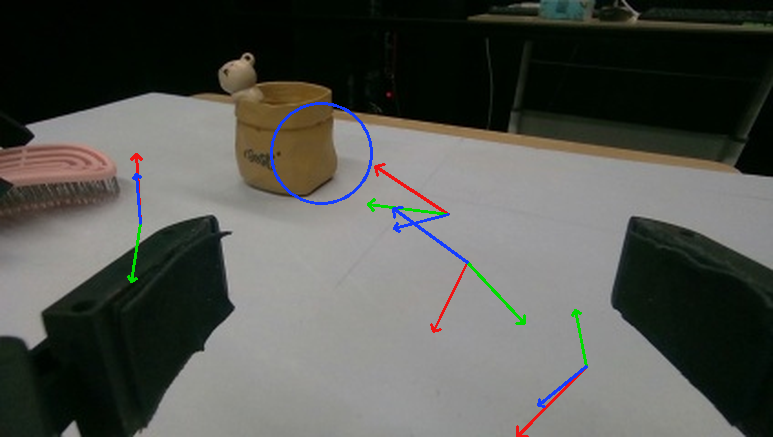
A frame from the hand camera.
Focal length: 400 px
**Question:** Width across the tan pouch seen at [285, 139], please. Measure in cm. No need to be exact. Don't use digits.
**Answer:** eight centimetres

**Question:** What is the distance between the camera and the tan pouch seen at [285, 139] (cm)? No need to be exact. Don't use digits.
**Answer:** thirty centimetres

